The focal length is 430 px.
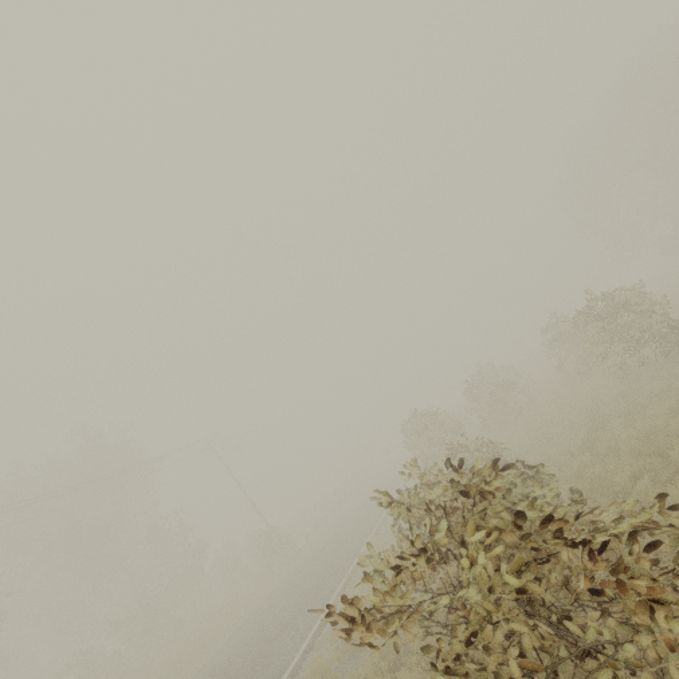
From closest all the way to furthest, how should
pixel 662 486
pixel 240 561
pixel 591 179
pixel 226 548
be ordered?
pixel 662 486
pixel 240 561
pixel 591 179
pixel 226 548

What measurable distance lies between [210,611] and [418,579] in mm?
31776

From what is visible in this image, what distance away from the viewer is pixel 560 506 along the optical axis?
12.2 ft

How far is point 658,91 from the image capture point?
31635mm

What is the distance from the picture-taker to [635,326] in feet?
46.8

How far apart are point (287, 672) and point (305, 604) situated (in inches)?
186

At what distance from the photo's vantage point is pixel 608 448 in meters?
10.5

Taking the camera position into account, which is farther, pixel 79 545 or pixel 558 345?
pixel 79 545

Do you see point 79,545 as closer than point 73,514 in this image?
Yes

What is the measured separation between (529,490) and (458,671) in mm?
3938

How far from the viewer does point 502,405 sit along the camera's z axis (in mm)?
24603

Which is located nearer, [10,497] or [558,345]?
[558,345]

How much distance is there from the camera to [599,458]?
421 inches

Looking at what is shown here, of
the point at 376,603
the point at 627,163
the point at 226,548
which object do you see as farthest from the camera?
the point at 226,548

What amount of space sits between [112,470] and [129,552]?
6.99 m
